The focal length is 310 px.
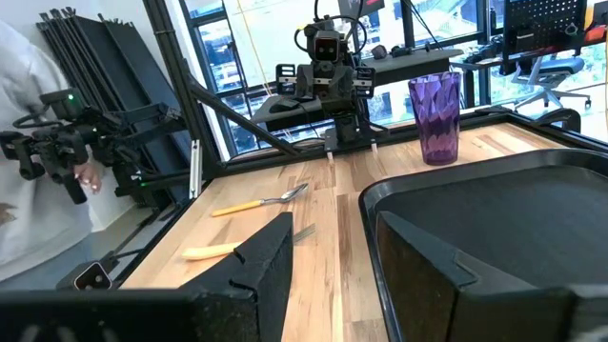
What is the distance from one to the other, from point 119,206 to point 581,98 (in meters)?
4.58

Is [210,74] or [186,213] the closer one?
[186,213]

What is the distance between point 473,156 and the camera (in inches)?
22.77

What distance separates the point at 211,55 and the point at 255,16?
2.227 feet

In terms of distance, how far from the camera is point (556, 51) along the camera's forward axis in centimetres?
200.3

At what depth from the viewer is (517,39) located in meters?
1.99

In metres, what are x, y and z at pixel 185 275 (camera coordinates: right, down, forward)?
(-0.166, 0.147, 0.434)

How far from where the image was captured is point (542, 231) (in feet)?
1.13

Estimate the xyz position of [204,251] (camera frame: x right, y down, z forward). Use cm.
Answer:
(-15.1, 12.2, 47.3)

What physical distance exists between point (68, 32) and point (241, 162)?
2492mm

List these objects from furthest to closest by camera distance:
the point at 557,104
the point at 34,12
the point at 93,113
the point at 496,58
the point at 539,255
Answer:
1. the point at 557,104
2. the point at 34,12
3. the point at 496,58
4. the point at 93,113
5. the point at 539,255

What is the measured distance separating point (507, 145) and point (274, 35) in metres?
2.90

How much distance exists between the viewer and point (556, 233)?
33.7cm

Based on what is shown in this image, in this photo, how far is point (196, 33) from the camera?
132.16 inches

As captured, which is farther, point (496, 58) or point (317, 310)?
point (496, 58)

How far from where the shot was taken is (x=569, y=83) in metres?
2.94

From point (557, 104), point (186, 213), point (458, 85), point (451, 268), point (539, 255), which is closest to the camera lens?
point (451, 268)

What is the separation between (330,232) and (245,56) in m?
3.17

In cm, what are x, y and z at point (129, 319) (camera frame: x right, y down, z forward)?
(-2.0, 1.7, 3.5)

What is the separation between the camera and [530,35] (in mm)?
1970

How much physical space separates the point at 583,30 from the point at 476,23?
4.337 feet

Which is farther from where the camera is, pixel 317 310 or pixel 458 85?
pixel 458 85

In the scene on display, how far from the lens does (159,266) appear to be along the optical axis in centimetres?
47.1
